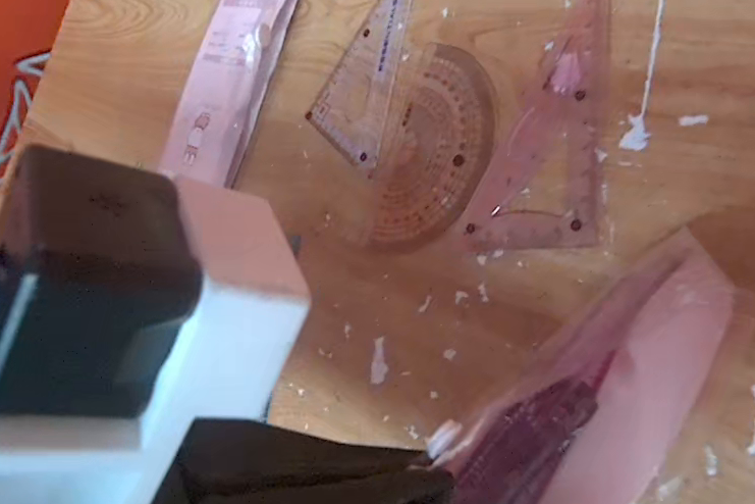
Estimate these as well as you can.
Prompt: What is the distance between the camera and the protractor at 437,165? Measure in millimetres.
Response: About 316 mm.

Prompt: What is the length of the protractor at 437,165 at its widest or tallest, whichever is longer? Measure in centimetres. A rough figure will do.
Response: About 9 cm.

